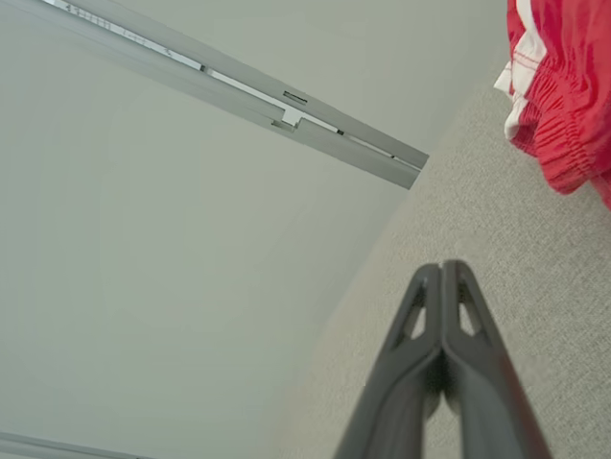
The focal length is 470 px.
Operator: Depth of the point at (401, 151) from the viewer?
Robot: Maybe 79.5 cm.
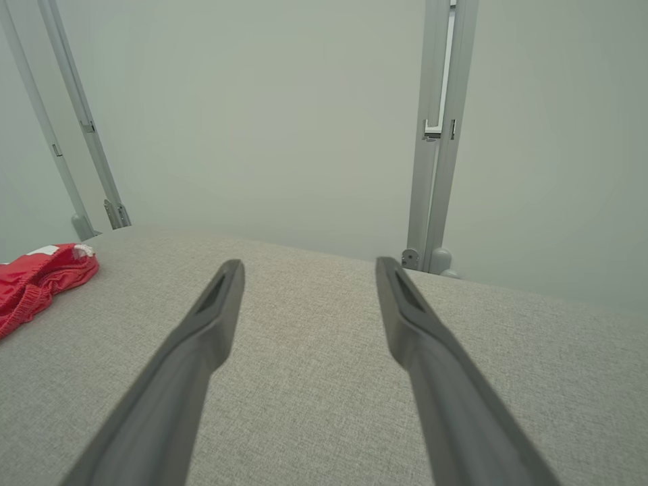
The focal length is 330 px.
Operator: Depth of the point at (287, 175) from the viewer?
Robot: Maybe 77.3 cm.
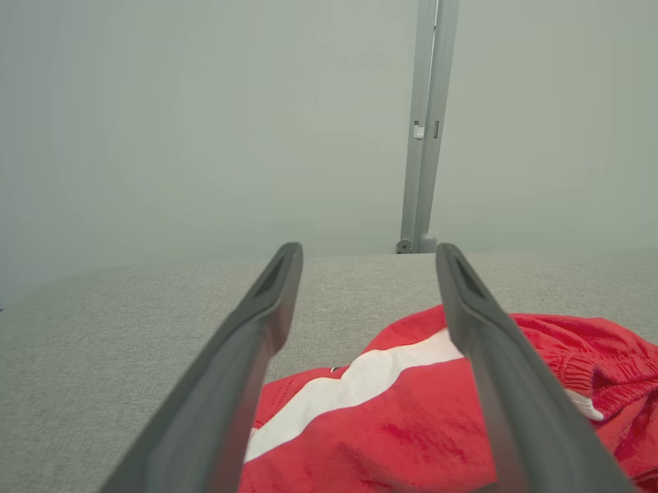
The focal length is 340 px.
Operator: Depth of the point at (186, 220) from the viewer?
Robot: Maybe 73.1 cm.
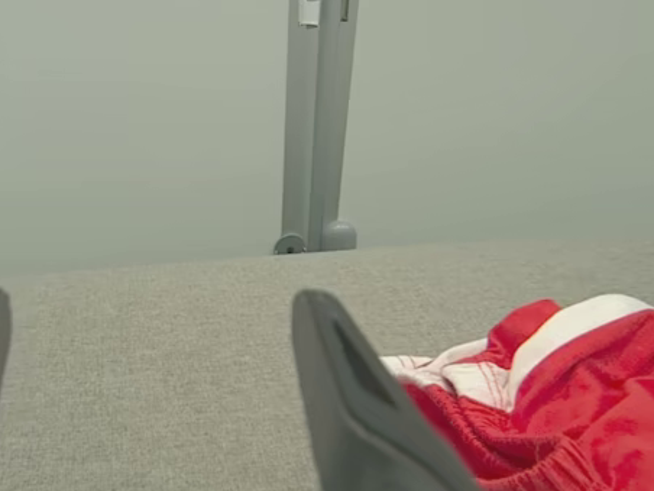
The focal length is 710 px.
Operator: Depth of the point at (48, 112) from the viewer?
Robot: Maybe 68.6 cm.
